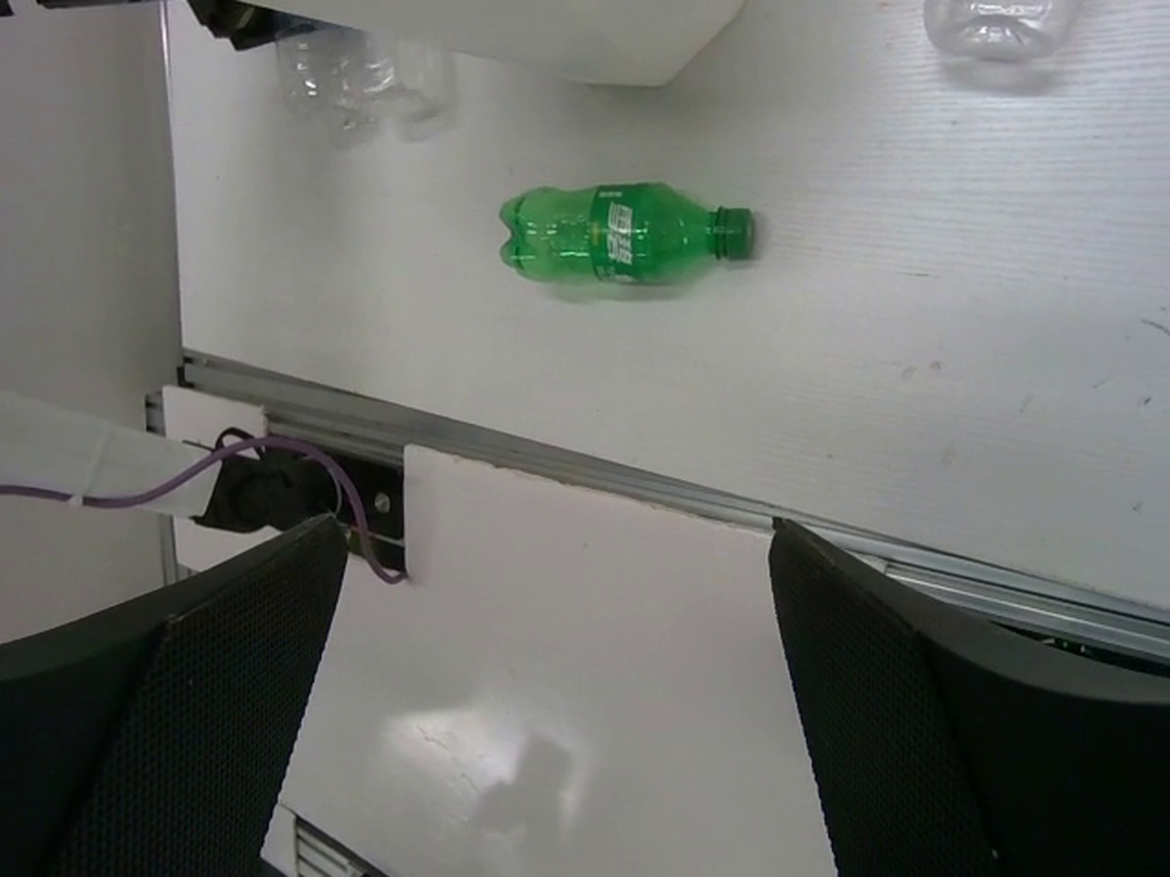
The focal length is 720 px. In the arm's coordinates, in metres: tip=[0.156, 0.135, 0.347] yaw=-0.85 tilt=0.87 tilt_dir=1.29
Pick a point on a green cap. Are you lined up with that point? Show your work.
Green cap: pixel (733, 220)
Going straight down, the gripper lands at: (878, 390)
Error right in the picture ≈ -0.085 m
Error up in the picture ≈ 0.100 m
Picture right, in the arm's axes = (cos(yaw), sin(yaw)) = (cos(-0.85), sin(-0.85)) = (0.660, -0.751)
Picture up, in the arm's axes = (-sin(yaw), cos(yaw)) = (0.751, 0.660)
Move = error right · picture right + error up · picture up = -0.085 · (0.660, -0.751) + 0.100 · (0.751, 0.660) = (0.019, 0.130) m
New position = tip + move = (0.156, 0.135) + (0.019, 0.130) = (0.175, 0.265) m
Length of the move = √(0.019² + 0.130²) = 0.131 m
Lined up (within 0.02 m)? 0.131 ≥ 0.02, so no
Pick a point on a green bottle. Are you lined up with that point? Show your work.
Green bottle: pixel (635, 232)
Going straight down, the gripper lands at: (878, 390)
Error right in the picture ≈ -0.136 m
Error up in the picture ≈ 0.093 m
Picture right, in the arm's axes = (cos(yaw), sin(yaw)) = (cos(-0.85), sin(-0.85)) = (0.660, -0.751)
Picture up, in the arm's axes = (-sin(yaw), cos(yaw)) = (0.751, 0.660)
Move = error right · picture right + error up · picture up = -0.136 · (0.660, -0.751) + 0.093 · (0.751, 0.660) = (-0.020, 0.164) m
New position = tip + move = (0.156, 0.135) + (-0.020, 0.164) = (0.136, 0.299) m
Length of the move = √((-0.020)² + 0.164²) = 0.165 m
Lined up (within 0.02 m)? 0.165 ≥ 0.02, so no
